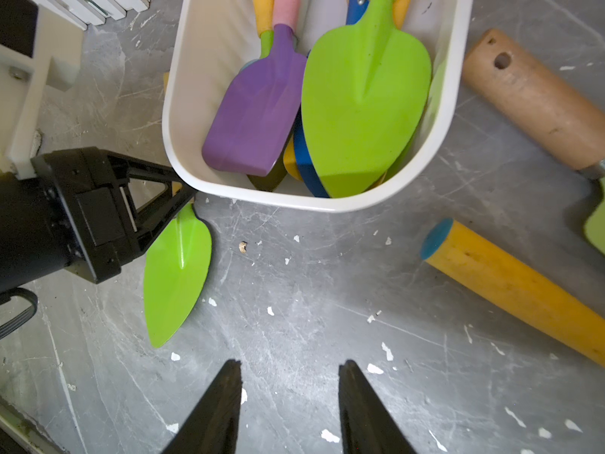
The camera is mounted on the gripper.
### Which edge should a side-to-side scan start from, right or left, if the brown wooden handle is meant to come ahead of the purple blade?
Right.

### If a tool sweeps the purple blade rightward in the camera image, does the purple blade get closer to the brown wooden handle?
Yes.

